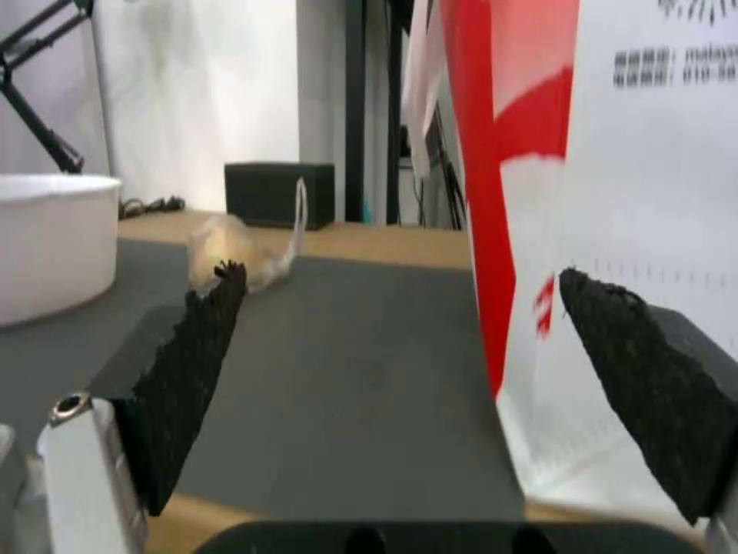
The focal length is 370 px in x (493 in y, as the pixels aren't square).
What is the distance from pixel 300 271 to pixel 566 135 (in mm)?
403

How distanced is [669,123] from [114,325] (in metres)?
0.458

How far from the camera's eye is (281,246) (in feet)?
2.104

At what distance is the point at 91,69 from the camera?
90.2cm

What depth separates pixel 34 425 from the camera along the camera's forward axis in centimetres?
25.1

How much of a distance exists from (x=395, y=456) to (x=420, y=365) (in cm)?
9.7

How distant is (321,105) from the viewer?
0.948m

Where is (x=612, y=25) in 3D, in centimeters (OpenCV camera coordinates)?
(10.9, -8.6, 16.7)

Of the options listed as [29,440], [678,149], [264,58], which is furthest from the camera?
[264,58]

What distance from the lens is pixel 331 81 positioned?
98.9 cm

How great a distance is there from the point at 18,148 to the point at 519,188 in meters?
1.323

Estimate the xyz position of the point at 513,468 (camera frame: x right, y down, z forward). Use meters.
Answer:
(0.089, 0.089, 0.233)

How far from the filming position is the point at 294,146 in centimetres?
85.1

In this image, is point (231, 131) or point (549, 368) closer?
point (549, 368)

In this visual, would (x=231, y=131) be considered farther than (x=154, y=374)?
Yes

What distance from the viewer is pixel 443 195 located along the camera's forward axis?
8.993 feet

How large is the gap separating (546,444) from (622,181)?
0.364 ft

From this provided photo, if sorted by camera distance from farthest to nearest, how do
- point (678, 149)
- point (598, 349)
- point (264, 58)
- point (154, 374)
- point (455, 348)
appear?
point (264, 58) > point (455, 348) > point (678, 149) > point (598, 349) > point (154, 374)

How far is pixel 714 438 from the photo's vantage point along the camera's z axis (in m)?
0.072

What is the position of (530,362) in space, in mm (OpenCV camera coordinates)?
(88, 35, 206)

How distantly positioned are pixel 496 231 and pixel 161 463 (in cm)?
19.1

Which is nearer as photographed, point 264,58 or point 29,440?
point 29,440

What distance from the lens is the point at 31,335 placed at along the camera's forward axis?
0.356m
